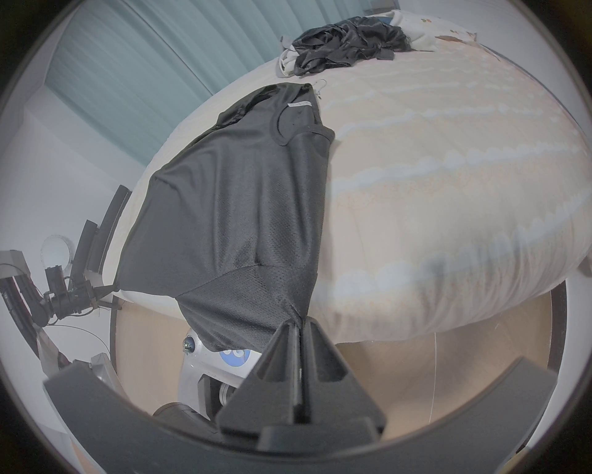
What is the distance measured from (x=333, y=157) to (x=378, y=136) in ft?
0.168

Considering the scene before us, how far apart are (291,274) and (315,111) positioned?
21.4 centimetres

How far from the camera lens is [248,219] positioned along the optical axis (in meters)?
0.143

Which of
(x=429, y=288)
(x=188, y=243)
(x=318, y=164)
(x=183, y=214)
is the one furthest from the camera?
(x=183, y=214)

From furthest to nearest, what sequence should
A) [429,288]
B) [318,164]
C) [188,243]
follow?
1. [188,243]
2. [318,164]
3. [429,288]

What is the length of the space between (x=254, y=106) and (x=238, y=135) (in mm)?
120

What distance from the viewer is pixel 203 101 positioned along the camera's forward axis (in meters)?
1.156

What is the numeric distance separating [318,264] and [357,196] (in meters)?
0.061

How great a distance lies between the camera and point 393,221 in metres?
0.101

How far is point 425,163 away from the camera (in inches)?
4.03

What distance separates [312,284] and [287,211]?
2.25 inches

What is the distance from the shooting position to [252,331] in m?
0.110

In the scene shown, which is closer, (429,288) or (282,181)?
(429,288)

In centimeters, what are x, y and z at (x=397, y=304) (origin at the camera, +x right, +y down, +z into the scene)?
(6.7, 4.4, 9.0)

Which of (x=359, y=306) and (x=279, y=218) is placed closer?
(x=359, y=306)

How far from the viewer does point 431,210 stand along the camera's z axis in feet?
0.299

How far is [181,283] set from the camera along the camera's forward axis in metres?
0.163

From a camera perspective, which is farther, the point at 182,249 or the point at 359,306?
the point at 182,249

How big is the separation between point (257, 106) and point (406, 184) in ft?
1.068

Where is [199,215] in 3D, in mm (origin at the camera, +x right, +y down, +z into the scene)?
(-124, -28, 187)

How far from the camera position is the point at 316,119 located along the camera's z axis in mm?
177

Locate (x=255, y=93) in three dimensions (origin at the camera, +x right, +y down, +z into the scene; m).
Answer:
(-0.088, -0.314, 0.270)

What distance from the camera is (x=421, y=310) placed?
8.5cm
